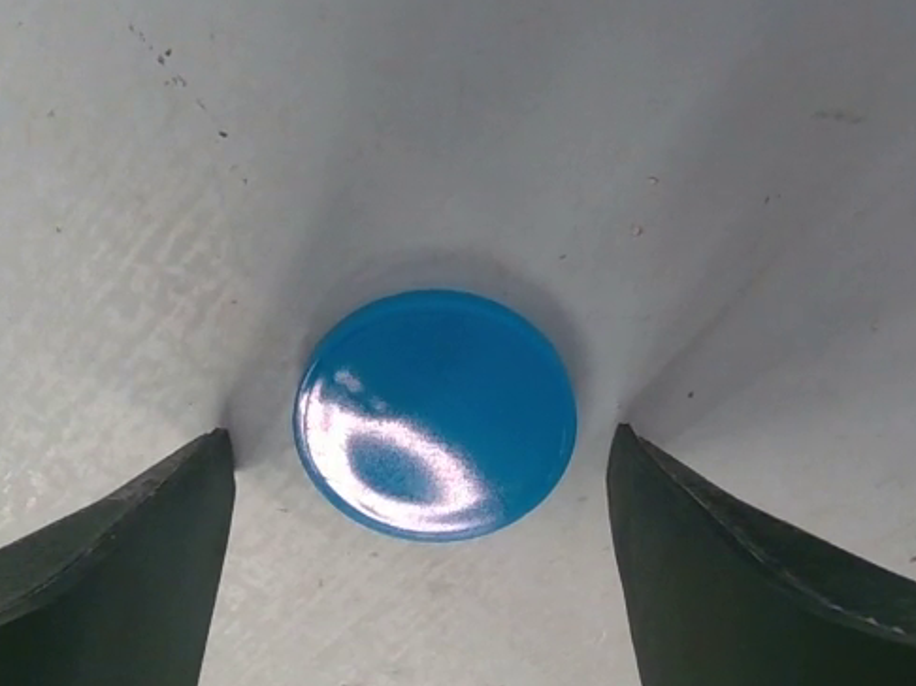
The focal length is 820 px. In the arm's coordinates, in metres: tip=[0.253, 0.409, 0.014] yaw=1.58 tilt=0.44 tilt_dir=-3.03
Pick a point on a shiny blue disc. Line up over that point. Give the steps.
Shiny blue disc: pixel (434, 413)
Spot straight below the gripper: (418, 450)
Error right in the picture ≈ 0.002 m
Error up in the picture ≈ 0.009 m
Picture right, in the arm's axes = (cos(yaw), sin(yaw)) = (cos(1.58), sin(1.58)) = (-0.009, 1.000)
Picture up, in the arm's axes = (-sin(yaw), cos(yaw)) = (-1.000, -0.009)
Move = error right × picture right + error up × picture up = 0.002 × (-0.009, 1.000) + 0.009 × (-1.000, -0.009) = (-0.009, 0.002) m
Goal = tip + move = (0.253, 0.409) + (-0.009, 0.002) = (0.244, 0.411) m
Length of the move = √((-0.009)² + 0.002²) = 0.009 m
Lined up before the move (within 0.02 m)? 0.009 < 0.02, so yes
